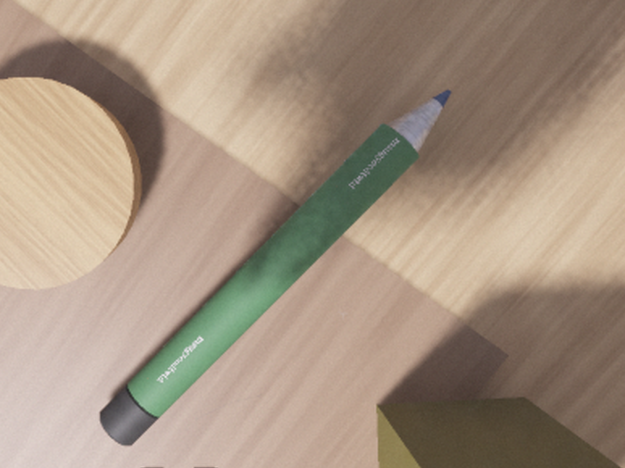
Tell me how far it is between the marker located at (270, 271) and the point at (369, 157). Around 4.4 cm.
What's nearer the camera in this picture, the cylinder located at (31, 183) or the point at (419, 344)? The closer one is the cylinder located at (31, 183).
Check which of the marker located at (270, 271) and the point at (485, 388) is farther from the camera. The point at (485, 388), by depth.
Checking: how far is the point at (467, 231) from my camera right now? The depth is 22.5 cm.
